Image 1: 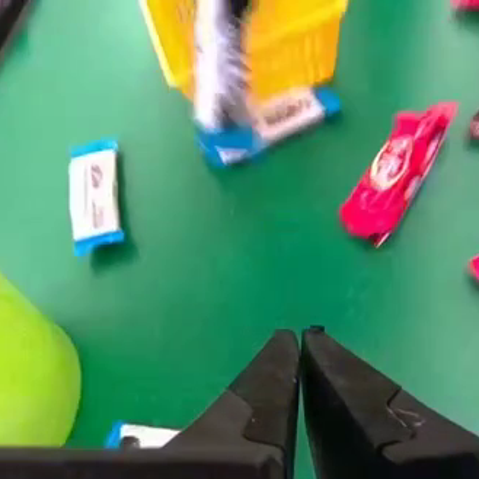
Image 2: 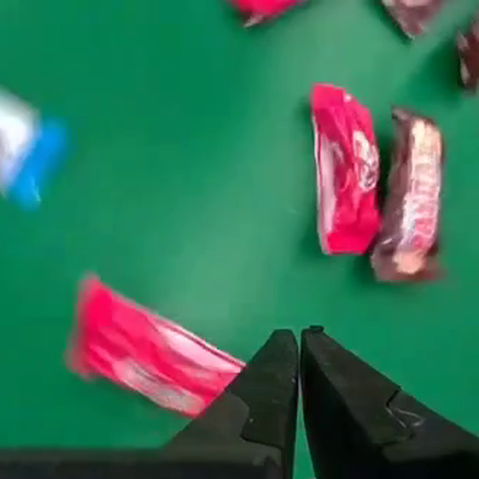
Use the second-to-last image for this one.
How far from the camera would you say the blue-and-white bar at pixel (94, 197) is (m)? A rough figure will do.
It's 0.31 meters away.
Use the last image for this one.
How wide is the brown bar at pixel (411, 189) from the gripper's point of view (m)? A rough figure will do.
The brown bar at pixel (411, 189): about 0.03 meters.
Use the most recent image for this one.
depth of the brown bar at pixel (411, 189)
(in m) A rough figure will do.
It's 0.23 meters away.
